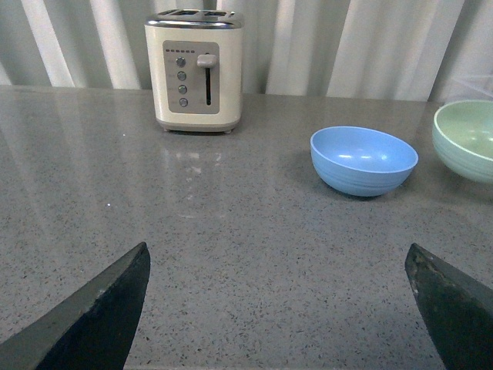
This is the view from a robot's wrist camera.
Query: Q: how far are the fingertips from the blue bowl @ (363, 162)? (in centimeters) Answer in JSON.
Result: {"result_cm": 38}
